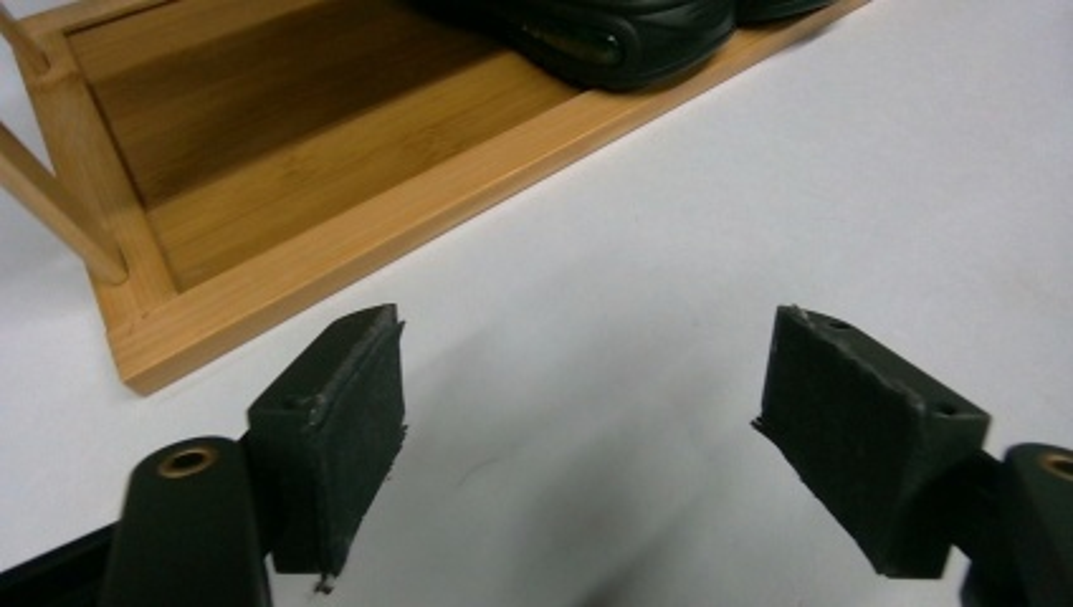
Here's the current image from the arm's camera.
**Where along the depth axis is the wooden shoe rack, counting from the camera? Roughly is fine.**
approx. 20 cm

